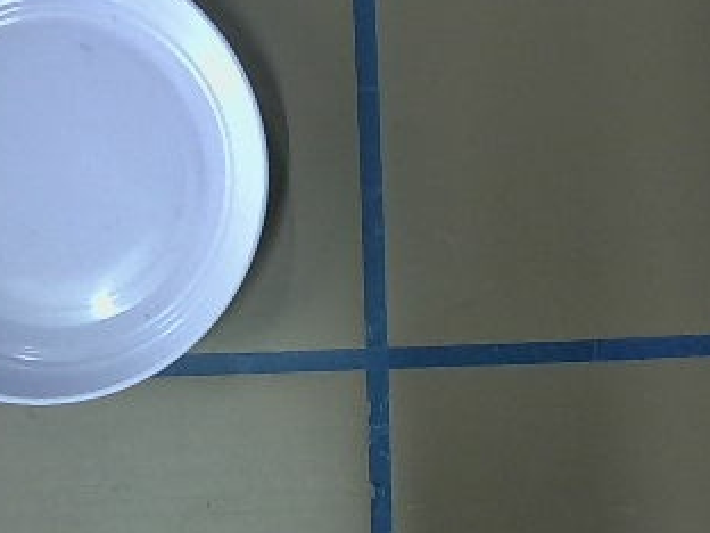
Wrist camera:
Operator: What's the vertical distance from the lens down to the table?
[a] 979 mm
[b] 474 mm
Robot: [b]
